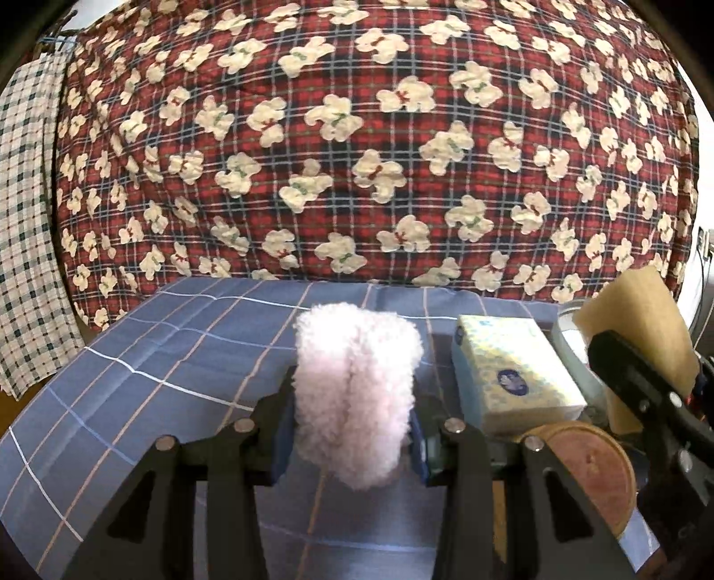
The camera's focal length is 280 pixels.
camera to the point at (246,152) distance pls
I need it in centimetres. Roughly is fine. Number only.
34

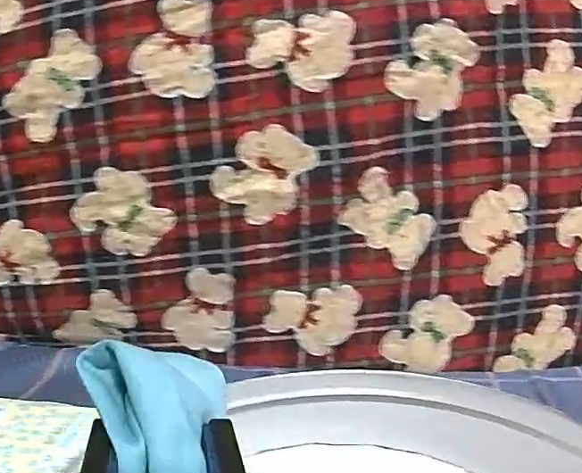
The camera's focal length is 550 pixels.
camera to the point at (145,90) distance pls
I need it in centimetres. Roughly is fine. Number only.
37

